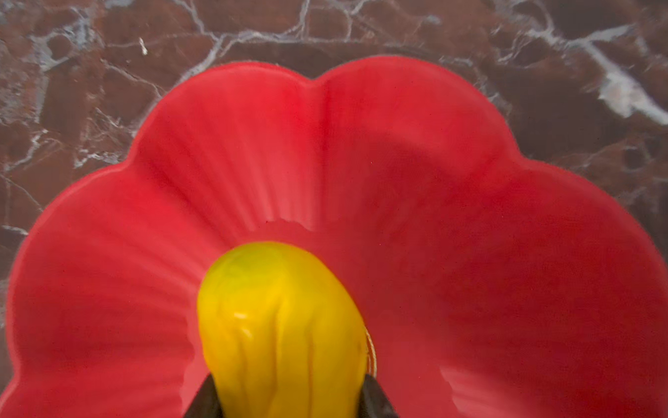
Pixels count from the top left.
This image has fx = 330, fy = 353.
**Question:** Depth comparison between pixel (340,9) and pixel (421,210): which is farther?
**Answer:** pixel (340,9)

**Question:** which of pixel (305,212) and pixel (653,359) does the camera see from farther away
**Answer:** pixel (305,212)

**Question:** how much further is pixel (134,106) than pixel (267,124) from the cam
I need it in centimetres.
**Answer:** 3.8

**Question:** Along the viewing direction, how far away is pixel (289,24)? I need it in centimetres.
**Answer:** 20.7

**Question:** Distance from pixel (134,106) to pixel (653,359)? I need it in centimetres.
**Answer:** 26.0

